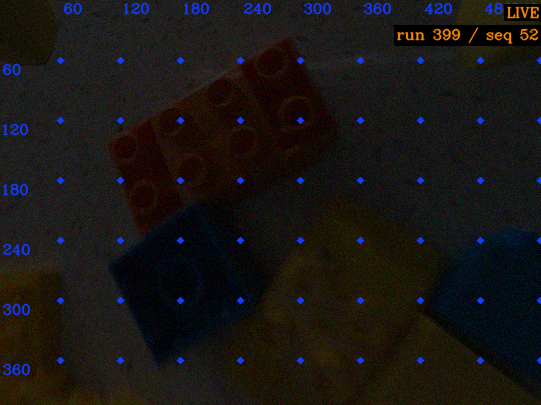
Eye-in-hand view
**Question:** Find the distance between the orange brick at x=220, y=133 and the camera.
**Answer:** about 11.8 centimeters

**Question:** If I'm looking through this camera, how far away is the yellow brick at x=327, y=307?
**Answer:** about 10.3 centimeters

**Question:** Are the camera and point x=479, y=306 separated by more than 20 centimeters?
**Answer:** nope

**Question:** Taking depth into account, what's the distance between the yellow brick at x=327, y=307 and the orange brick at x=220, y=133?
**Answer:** about 5.5 centimeters

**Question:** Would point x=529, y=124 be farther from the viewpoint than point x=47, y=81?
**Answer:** nope

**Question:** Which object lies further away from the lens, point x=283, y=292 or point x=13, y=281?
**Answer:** point x=13, y=281

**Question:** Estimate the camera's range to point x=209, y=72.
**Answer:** about 14.3 centimeters

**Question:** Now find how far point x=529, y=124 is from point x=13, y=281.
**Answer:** about 16.4 centimeters

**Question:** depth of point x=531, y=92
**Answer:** about 11.5 centimeters

